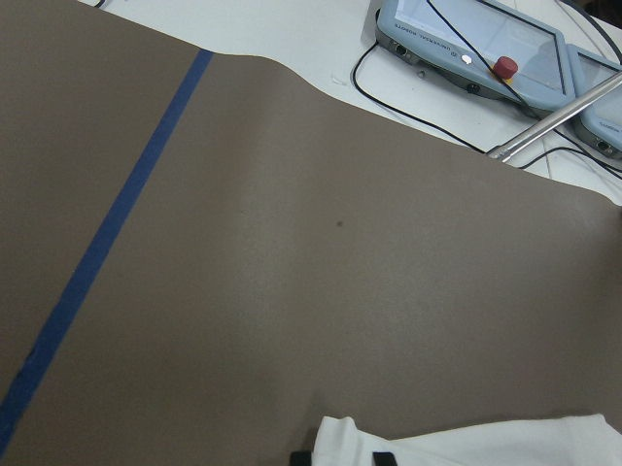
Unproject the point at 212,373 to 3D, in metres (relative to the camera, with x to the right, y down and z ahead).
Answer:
(-0.046, 0.065, 0.212)

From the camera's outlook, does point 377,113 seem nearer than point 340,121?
No

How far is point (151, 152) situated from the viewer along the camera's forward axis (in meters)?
0.269

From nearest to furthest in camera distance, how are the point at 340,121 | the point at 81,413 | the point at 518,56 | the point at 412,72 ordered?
the point at 81,413 → the point at 340,121 → the point at 412,72 → the point at 518,56

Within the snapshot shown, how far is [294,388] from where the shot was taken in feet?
0.722

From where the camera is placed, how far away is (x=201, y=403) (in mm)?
204

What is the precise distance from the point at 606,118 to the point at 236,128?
0.570m

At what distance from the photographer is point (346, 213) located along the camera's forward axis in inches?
11.44

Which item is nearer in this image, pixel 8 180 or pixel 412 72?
pixel 8 180

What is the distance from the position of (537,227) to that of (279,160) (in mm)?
202

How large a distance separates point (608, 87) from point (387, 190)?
506 mm

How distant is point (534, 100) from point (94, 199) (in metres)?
0.561

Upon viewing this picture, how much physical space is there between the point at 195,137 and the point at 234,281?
10.3cm

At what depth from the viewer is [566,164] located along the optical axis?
0.587m

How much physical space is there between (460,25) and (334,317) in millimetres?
556

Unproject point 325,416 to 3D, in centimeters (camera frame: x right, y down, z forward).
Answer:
(0.6, 8.6, 21.3)

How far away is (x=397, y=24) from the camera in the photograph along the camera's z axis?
586 millimetres

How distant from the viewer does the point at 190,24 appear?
0.511 m

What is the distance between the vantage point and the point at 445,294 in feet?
0.919

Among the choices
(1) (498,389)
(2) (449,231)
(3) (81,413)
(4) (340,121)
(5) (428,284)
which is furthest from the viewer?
(4) (340,121)

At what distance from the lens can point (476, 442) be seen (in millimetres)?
234

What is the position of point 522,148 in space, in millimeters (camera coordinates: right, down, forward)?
(248, -103, 532)
